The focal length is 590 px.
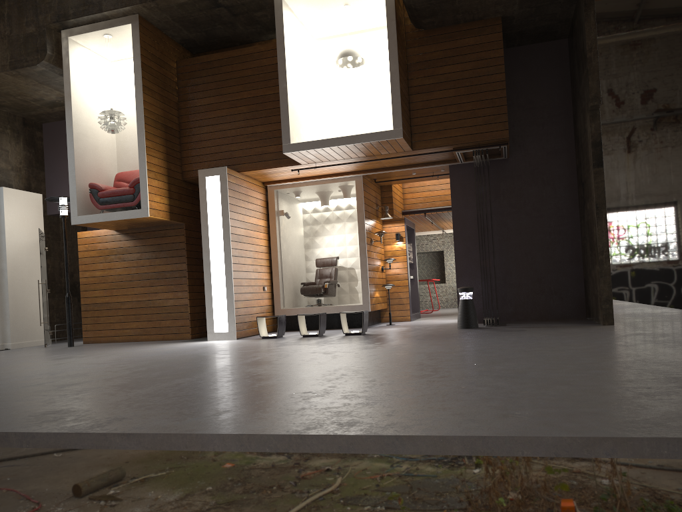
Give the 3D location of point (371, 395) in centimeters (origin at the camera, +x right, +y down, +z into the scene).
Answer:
(21, 73, 393)

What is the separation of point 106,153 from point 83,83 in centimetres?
132

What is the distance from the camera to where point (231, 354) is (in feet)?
25.0

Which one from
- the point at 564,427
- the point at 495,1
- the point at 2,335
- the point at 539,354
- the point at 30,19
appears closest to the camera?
the point at 564,427

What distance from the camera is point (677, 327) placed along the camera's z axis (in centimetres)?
773

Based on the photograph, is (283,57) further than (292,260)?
No

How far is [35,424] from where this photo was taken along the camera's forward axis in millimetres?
3627

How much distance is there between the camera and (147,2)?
32.4ft

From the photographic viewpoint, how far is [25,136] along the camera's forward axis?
13.2 meters

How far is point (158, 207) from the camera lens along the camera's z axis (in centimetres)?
1046

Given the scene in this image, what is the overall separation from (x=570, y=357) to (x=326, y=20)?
794cm

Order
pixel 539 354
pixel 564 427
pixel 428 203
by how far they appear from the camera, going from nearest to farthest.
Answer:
pixel 564 427, pixel 539 354, pixel 428 203

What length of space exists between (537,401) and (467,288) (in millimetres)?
6462

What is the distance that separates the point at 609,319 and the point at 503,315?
252cm

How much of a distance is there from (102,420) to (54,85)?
10.0m

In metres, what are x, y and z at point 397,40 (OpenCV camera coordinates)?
(0.90, -3.88, 9.34)

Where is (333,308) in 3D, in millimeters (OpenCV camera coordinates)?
(-153, 455, 11771)

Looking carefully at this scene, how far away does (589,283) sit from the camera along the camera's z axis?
995cm

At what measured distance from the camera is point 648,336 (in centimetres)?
675

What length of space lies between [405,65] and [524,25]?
215cm

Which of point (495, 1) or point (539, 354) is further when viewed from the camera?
point (495, 1)

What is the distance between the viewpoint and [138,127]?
33.5ft

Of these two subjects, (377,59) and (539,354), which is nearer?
(539,354)
